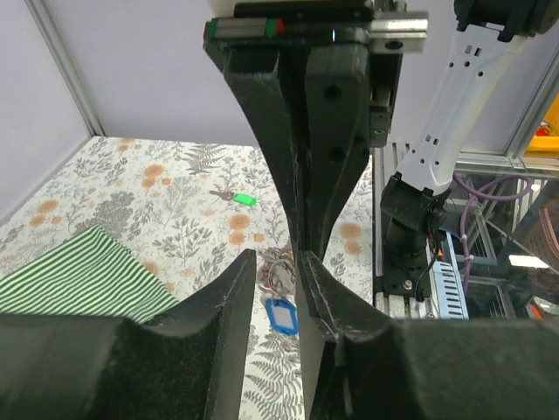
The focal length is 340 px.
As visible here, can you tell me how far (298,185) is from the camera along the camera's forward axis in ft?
0.53

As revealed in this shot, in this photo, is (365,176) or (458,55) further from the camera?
(365,176)

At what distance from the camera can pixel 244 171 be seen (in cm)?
74.2

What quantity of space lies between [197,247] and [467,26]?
0.49 metres

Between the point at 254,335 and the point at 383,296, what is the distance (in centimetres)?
20.4

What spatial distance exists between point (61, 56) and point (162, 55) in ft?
0.80

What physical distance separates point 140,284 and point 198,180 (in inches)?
10.66

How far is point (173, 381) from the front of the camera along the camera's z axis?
0.05 metres

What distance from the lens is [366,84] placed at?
0.400 feet

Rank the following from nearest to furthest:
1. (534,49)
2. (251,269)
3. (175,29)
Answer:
(251,269), (534,49), (175,29)

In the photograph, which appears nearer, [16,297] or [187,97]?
[16,297]

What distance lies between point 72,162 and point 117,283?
0.42 meters

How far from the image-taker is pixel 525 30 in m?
0.33

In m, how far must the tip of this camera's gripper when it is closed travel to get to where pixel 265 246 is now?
0.44

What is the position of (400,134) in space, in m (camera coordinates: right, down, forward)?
(0.277, -0.187, 0.789)

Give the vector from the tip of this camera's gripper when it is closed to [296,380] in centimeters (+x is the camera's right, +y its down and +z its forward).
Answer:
(2.3, 19.3, 28.3)

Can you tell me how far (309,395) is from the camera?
0.09 metres

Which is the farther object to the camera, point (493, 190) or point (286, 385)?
point (493, 190)

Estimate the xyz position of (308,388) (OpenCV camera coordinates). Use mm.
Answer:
(7, 47, 92)

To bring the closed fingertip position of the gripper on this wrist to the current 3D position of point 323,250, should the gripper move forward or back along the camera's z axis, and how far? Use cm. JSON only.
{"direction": "forward", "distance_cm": 4.1}

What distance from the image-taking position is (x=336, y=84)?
115 mm

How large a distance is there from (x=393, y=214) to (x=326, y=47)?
411 millimetres

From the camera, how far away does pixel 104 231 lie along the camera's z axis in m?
0.61

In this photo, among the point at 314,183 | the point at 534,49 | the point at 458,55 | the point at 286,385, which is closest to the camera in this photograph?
the point at 314,183

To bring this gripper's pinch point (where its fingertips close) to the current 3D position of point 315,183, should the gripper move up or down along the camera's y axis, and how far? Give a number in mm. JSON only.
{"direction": "up", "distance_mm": 33}

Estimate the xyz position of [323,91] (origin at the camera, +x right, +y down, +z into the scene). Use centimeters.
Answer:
(1.5, -4.3, 11.9)

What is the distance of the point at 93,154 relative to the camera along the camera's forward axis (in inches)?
32.19
